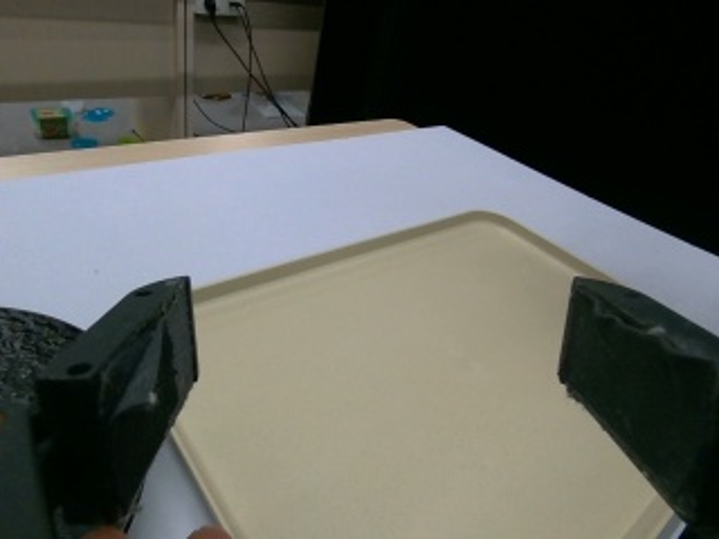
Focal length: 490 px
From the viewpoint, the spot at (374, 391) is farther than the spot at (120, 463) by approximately 22.2 cm.
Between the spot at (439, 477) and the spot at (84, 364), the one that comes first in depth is the spot at (84, 364).
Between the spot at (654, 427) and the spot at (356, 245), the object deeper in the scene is the spot at (356, 245).
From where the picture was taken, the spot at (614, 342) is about 8.2 cm away.
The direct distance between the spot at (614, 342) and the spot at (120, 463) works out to 7.9 cm.
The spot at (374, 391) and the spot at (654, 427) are 22.2 cm apart.
